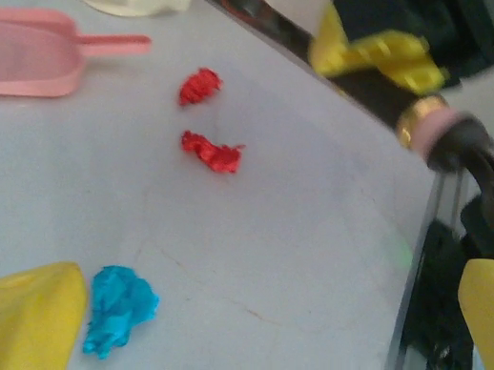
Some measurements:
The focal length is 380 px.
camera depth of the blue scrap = 10.0 inches
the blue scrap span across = 1.7 inches
